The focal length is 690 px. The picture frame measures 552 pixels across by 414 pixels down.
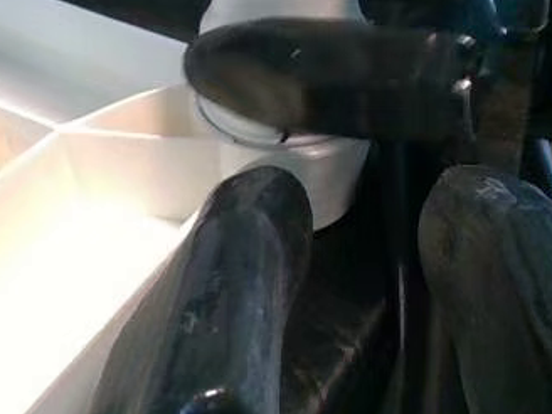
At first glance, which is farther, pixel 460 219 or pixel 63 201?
pixel 63 201

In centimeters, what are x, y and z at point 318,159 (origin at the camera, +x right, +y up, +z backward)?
(0.9, 1.0, -13.9)

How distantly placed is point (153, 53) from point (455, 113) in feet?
0.284

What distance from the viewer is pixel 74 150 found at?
0.146m

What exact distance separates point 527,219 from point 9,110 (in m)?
0.142

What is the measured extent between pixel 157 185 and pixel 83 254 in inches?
0.83

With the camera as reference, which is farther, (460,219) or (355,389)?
(355,389)

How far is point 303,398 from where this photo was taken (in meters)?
0.126

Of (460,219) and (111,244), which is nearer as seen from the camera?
(460,219)

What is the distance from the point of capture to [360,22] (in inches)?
4.86

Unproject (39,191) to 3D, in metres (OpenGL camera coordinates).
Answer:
(-0.050, 0.004, -0.145)

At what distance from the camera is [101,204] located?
0.501 feet

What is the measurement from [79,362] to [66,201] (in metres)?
0.051

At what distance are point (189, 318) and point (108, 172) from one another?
0.090 metres

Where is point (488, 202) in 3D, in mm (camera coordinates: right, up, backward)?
(25, 1, -81)

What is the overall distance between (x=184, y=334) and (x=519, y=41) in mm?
96

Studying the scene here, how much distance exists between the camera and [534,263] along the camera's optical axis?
68 mm

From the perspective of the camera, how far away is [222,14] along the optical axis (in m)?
0.134

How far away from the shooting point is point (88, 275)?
14.4 centimetres

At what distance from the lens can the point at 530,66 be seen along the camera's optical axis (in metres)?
0.131

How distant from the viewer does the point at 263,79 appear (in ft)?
0.417
